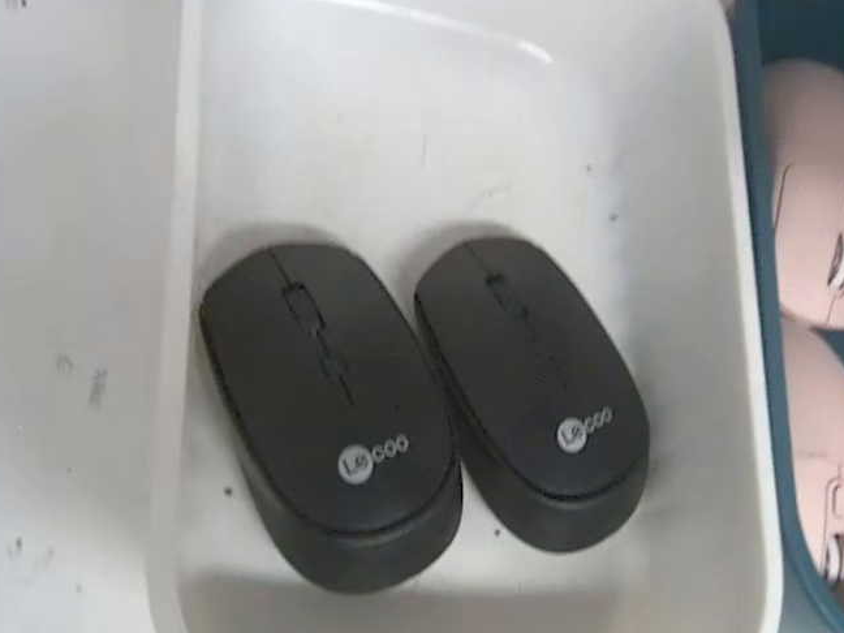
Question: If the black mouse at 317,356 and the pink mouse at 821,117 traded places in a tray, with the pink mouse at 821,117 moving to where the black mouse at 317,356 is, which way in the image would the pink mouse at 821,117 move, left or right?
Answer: Left

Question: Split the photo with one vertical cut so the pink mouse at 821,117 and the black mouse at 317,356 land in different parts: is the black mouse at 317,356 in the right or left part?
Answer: Left

